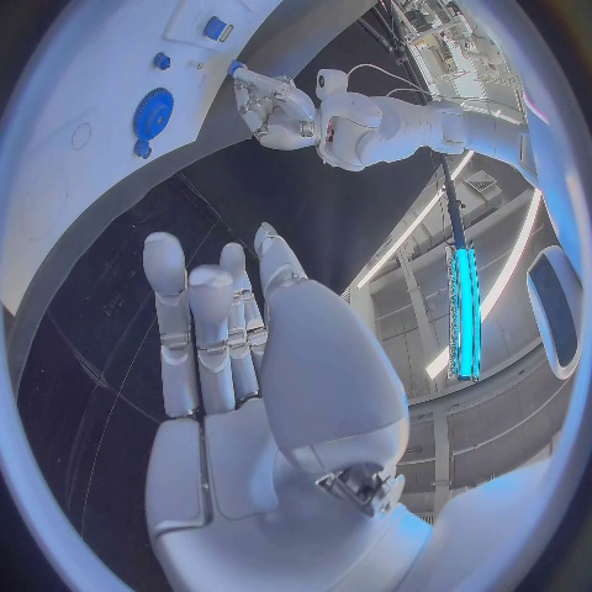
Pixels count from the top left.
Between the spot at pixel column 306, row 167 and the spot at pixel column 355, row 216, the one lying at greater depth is the spot at pixel column 355, row 216.
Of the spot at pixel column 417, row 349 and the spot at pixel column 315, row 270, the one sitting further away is the spot at pixel column 417, row 349.
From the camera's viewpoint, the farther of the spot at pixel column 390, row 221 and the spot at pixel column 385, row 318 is the spot at pixel column 385, row 318.
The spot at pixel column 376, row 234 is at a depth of 4.0 feet.
